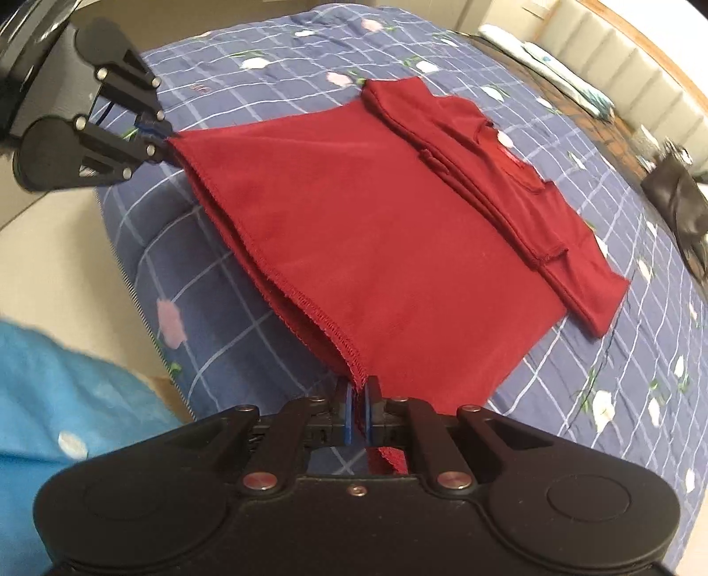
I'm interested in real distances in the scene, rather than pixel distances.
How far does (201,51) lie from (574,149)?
859 millimetres

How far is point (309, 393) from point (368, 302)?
0.305ft

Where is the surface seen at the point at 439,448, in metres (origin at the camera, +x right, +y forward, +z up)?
(0.018, 0.068, -0.032)

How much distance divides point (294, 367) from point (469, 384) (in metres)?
0.154

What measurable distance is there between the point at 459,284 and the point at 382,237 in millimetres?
92

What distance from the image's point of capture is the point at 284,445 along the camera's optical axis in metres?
0.070

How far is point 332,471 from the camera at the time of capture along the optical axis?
23.7 cm

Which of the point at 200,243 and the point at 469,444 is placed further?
the point at 200,243

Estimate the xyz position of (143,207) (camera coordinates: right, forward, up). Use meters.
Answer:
(-0.241, 0.302, 0.109)

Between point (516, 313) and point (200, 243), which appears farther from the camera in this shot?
point (516, 313)

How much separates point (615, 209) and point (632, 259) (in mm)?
137

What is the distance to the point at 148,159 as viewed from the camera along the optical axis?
0.631ft

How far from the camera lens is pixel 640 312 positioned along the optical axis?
427 mm

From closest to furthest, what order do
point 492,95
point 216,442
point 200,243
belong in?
1. point 216,442
2. point 200,243
3. point 492,95

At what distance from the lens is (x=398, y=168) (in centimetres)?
38.6

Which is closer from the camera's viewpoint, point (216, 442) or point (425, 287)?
point (216, 442)

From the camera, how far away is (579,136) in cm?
65.0

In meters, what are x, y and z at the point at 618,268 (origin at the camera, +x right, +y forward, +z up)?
(0.468, 0.455, 0.066)

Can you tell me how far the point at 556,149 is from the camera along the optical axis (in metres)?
0.566

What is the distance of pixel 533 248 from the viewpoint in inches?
14.62

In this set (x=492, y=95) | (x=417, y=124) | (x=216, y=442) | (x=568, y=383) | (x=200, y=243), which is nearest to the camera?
(x=216, y=442)

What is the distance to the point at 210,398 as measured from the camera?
0.260m
